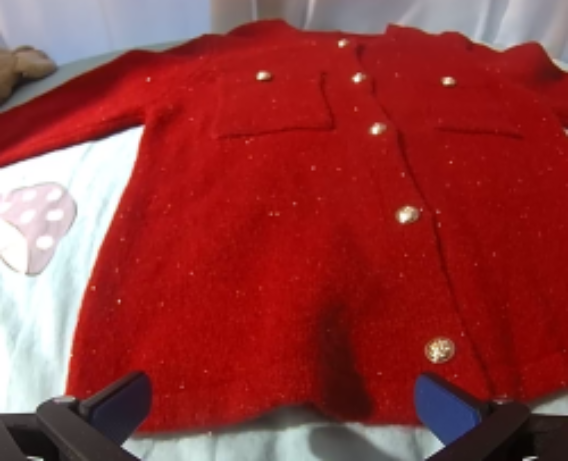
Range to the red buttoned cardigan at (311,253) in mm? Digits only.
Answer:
246
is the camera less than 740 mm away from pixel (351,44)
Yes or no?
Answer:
Yes.
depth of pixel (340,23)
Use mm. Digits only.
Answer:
602
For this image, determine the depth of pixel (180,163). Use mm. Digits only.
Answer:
317
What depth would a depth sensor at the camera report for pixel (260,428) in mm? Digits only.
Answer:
177
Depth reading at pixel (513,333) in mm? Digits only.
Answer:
206
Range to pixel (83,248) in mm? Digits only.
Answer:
281
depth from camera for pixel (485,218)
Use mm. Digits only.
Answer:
273
